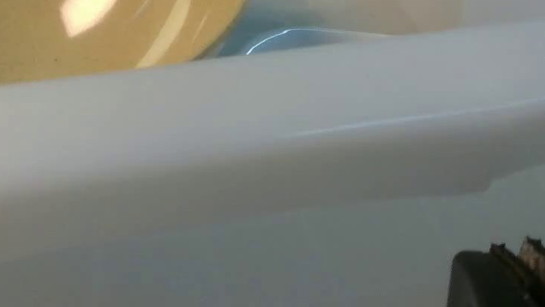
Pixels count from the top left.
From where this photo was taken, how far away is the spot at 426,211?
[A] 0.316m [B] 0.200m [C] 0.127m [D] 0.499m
[B] 0.200m

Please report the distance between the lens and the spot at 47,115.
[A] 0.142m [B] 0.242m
[A] 0.142m

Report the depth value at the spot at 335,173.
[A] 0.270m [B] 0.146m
[B] 0.146m

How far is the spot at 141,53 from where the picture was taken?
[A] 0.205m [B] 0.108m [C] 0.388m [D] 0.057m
[C] 0.388m

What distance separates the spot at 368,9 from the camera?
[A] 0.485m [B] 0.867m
[A] 0.485m

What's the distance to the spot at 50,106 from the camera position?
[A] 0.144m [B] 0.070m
[A] 0.144m

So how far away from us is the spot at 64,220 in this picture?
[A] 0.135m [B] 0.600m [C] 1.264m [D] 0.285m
[A] 0.135m

